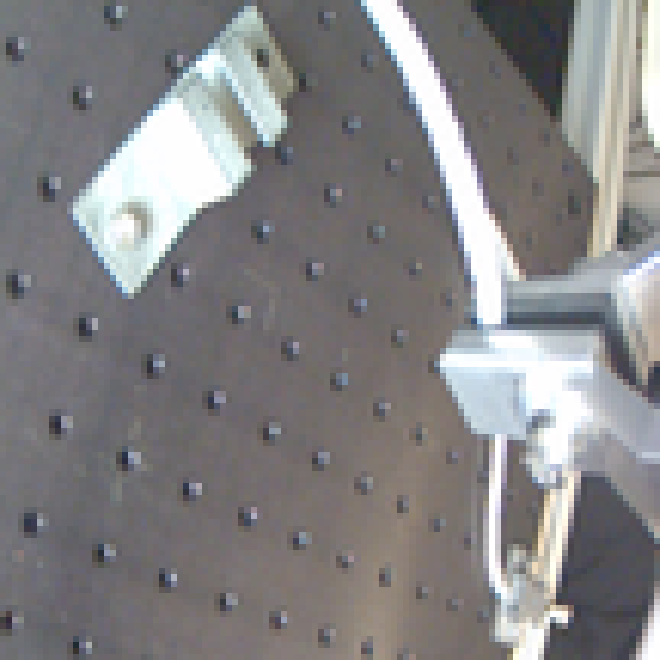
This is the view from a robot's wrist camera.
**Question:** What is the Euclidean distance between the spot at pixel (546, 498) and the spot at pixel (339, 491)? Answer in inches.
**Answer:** approx. 6.1 inches

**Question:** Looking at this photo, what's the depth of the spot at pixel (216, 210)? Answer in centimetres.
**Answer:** approx. 21.6 centimetres

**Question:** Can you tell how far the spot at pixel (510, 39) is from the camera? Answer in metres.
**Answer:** approx. 0.844 metres

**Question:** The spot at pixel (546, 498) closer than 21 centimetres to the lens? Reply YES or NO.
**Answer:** NO

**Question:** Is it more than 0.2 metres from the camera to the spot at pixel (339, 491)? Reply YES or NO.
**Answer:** YES

